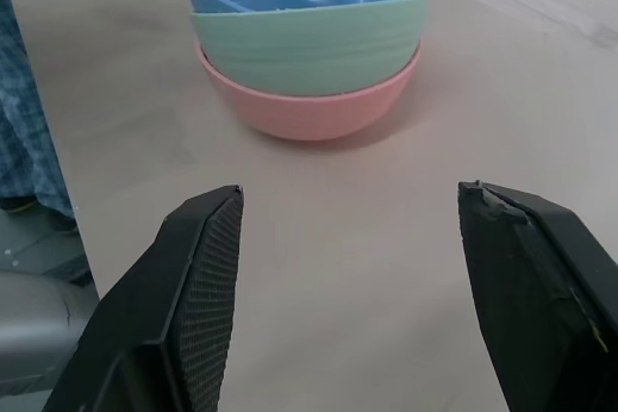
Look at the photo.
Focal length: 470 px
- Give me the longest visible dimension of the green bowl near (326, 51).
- 11.3 cm
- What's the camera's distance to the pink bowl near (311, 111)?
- 24.9 cm
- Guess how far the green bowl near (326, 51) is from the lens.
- 22.8 cm
